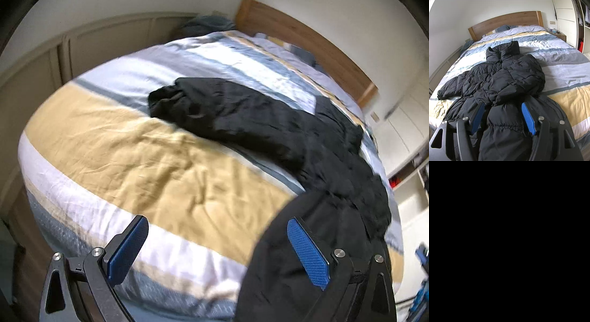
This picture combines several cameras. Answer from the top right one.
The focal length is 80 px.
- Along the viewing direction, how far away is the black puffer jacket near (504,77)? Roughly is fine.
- Roughly 33 cm.
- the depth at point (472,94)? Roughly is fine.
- I'd say 36 cm.
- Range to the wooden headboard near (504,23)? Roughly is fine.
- I'd estimate 144 cm.
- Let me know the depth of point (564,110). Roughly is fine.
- About 24 cm from the camera.
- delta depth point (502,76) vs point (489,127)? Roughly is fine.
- By about 12 cm.
